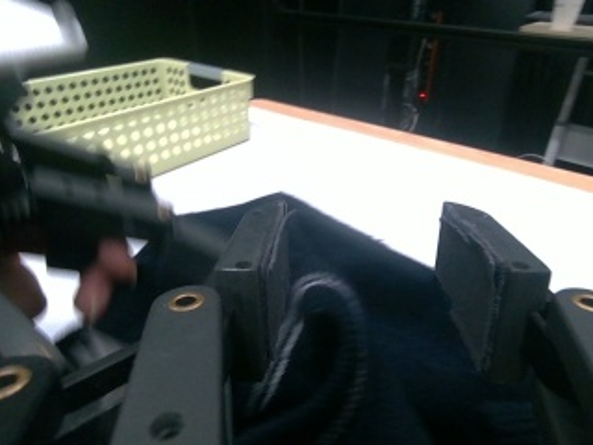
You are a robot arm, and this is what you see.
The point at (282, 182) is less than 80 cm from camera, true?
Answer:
yes
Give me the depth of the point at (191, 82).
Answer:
roughly 62.2 cm
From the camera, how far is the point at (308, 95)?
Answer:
roughly 158.8 cm
